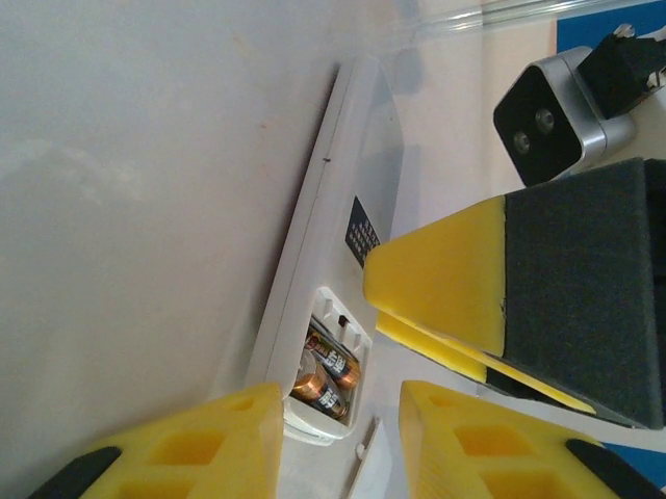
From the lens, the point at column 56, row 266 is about 6.2 cm away.
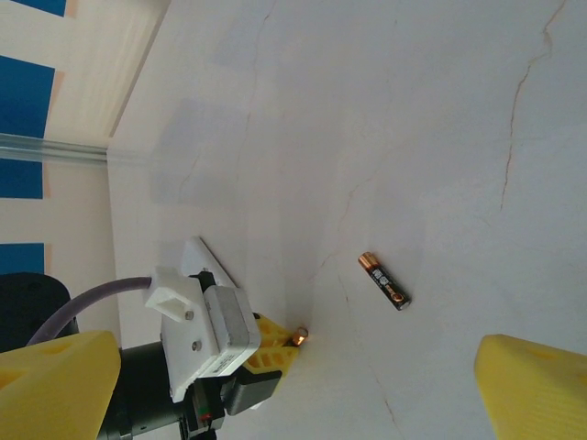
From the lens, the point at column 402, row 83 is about 22.7 cm away.
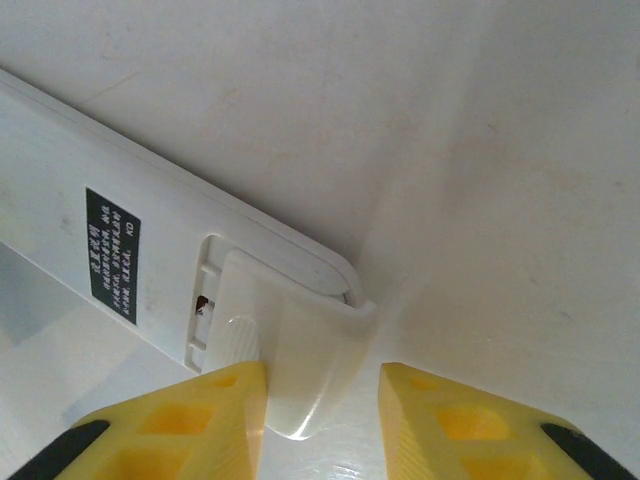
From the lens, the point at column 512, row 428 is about 6.2 cm away.
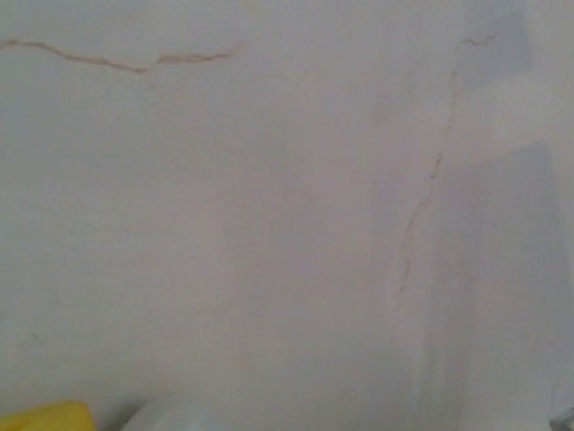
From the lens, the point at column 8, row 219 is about 11.2 cm away.
